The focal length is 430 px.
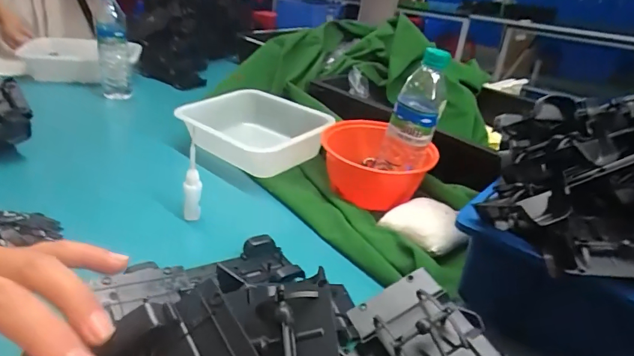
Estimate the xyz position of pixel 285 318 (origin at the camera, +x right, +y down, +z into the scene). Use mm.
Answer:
(-16, 71, 214)

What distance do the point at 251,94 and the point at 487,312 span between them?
0.579m

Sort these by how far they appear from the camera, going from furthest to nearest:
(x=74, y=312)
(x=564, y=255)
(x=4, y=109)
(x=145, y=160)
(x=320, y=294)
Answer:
(x=145, y=160) → (x=4, y=109) → (x=564, y=255) → (x=320, y=294) → (x=74, y=312)

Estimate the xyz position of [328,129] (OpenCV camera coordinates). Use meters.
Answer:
(0.018, -0.076, 0.668)

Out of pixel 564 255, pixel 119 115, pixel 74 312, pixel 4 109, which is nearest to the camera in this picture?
pixel 74 312

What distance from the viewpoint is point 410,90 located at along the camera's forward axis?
59.1 cm

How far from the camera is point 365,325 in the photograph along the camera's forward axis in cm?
31.4

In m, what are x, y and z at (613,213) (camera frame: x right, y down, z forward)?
(0.239, 0.029, 0.340)

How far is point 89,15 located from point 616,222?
1197mm

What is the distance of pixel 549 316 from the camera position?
353mm

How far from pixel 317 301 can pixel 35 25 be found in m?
1.226

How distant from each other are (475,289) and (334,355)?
22.5 cm

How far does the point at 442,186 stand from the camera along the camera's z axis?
66.9cm

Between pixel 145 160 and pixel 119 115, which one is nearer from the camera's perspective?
pixel 145 160

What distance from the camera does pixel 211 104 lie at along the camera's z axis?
31.74 inches

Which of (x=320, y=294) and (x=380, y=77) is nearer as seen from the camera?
(x=320, y=294)

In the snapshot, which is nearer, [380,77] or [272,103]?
[272,103]

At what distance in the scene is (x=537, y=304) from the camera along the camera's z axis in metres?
0.355

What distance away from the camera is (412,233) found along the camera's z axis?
0.511 meters

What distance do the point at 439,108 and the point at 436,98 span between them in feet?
0.043

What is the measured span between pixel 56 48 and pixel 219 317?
1033 millimetres

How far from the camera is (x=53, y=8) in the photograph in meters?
1.072

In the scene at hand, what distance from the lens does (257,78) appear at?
44.06 inches
